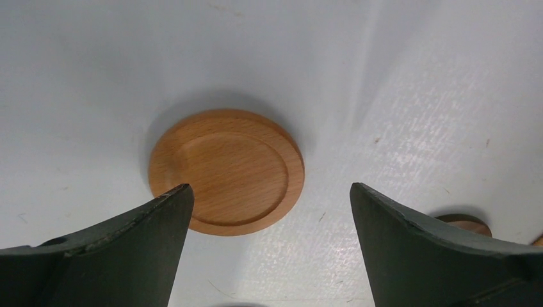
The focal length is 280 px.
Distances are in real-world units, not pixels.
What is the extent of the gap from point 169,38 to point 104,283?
98 mm

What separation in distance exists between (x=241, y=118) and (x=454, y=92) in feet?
0.390

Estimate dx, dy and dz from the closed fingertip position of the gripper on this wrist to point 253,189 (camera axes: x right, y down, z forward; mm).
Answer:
(-11, 3, 19)

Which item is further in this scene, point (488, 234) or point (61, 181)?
point (488, 234)

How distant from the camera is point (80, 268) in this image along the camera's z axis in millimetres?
63

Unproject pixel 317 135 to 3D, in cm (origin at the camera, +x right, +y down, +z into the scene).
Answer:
(2.5, -1.1, 15.8)

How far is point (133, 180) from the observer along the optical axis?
161 millimetres

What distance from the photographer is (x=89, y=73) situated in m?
0.125

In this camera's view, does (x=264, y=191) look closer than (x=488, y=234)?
Yes

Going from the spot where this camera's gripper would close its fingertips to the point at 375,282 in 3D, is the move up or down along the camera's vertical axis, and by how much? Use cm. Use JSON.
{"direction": "down", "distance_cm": 3.4}

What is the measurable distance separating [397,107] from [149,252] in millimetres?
141

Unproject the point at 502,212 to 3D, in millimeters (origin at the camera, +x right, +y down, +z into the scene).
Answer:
(181, 47, 216)

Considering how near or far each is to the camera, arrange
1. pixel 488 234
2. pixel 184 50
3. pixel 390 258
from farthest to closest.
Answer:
pixel 488 234 > pixel 184 50 > pixel 390 258

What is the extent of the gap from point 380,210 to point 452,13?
10.1 cm

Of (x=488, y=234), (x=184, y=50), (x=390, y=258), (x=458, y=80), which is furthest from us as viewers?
(x=488, y=234)

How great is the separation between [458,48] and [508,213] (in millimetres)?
158

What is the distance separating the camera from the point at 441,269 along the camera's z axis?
69 mm

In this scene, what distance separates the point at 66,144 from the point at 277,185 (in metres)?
0.117

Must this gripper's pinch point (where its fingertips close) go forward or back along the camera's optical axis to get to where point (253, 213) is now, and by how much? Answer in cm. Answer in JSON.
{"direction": "forward", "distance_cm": 3.1}

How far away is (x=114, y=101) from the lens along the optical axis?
134 mm

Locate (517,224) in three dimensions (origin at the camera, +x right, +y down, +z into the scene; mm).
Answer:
(203, 59, 227)

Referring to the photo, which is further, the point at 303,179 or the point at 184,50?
the point at 303,179

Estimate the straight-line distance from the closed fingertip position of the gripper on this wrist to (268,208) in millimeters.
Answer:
33

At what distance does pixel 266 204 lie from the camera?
176 millimetres

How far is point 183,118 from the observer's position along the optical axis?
0.143 m

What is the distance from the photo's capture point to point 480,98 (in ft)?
0.510

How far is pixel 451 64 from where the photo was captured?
14.2 centimetres
